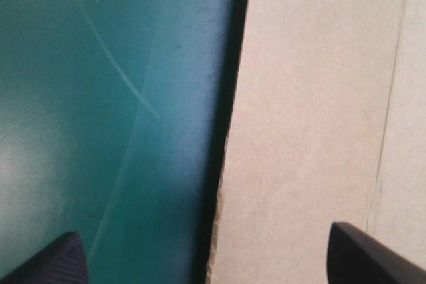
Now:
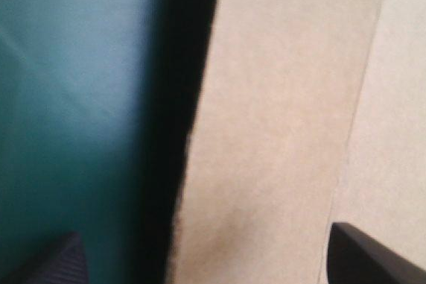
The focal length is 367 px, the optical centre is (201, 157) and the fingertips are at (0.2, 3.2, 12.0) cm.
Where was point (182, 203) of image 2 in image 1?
[222, 182]
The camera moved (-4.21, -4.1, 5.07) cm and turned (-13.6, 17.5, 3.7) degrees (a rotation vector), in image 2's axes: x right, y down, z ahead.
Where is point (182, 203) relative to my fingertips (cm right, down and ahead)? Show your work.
Same point in image 1: (222, 182)
Lens distortion: small
With the camera's turn undone = (222, 182) rotated by (13.6, -17.5, -3.7) degrees = (106, 95)
Disparity in y = 95 − 203 = -108 px
Pixels from centre = 95 − 157 = -62 px
Depth = (focal length × move down − pixels from centre × move ahead) / disparity = (367 × (-4.1) − (-62) × 5.07) / (-108) = (-1504.7 − (-314.34)) / (-108) = -1190.36 / (-108) = 11.0 cm
Right of the camera = (x − centre x) × depth / focal length = (182 − 201) × 11.0 / 367 = -0.6 cm
Down from the camera = (y − centre y) × depth / focal length = (203 − 157) × 11.0 / 367 = 1.4 cm
Offset = (right, down, depth) − fingertips = (-0.6, 1.4, 11.0) − (0.2, 3.2, 12.0) = (-0.8, -1.8, -1.0) cm
Between the fingers? no
